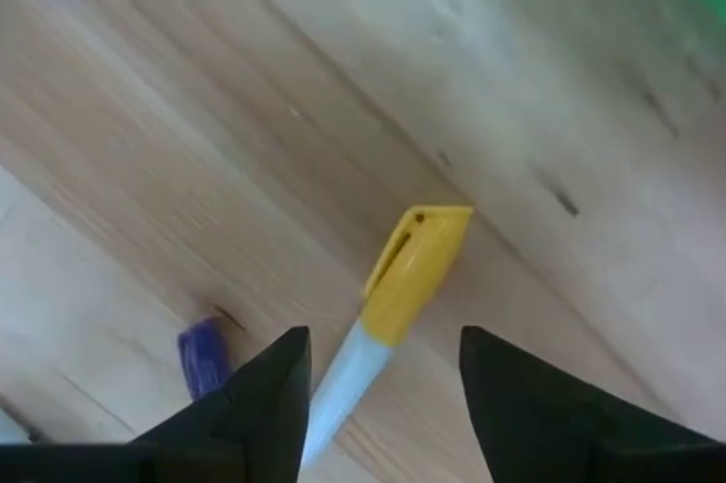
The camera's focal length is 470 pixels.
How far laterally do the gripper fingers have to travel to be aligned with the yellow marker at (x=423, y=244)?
The lateral shift required before the jaws line up with the yellow marker is 0.9 centimetres to the right.
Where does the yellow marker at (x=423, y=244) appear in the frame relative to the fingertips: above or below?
In the frame, the yellow marker at (x=423, y=244) is above the fingertips.
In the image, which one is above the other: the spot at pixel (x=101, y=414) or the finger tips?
The finger tips appear above the spot at pixel (x=101, y=414) in the image.
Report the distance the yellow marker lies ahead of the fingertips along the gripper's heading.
The fingertips would draw even with the yellow marker after a forward move of 0.7 centimetres.
